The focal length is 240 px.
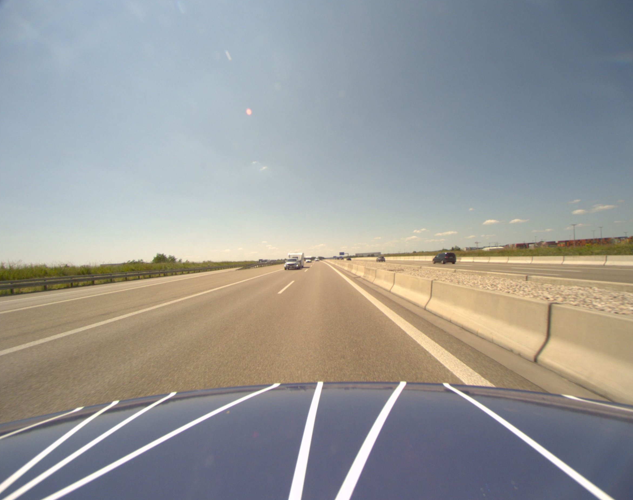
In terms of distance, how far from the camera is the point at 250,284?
1580 cm

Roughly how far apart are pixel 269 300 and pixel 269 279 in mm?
10188

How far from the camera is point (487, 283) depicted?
7.17 m

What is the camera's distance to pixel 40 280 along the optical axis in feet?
57.4

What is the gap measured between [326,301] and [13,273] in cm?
2489

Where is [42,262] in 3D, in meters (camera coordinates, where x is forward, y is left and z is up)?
(21.48, 23.57, -1.16)

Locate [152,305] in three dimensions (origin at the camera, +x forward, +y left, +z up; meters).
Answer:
(9.53, 6.37, -2.15)

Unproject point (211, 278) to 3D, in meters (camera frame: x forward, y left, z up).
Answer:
(22.19, 9.44, -2.60)

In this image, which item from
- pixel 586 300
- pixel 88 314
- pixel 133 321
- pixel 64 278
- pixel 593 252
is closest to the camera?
pixel 586 300

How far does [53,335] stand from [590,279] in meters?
21.6

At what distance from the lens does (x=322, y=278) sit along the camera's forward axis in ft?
62.3

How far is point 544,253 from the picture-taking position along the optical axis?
95.2 ft

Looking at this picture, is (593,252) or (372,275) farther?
(593,252)

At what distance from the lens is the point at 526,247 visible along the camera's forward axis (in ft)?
107

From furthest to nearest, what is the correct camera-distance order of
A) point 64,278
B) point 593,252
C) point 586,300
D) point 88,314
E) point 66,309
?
point 593,252 > point 64,278 > point 66,309 > point 88,314 > point 586,300

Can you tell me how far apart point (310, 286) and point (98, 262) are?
27635mm

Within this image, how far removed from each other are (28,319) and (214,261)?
61.0 m

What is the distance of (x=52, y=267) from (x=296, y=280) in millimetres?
22612

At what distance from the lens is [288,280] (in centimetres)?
1771

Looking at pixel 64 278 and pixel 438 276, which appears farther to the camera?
pixel 64 278

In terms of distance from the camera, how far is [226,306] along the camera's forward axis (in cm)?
873

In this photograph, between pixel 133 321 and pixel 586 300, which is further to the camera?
pixel 133 321

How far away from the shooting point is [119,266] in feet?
97.0
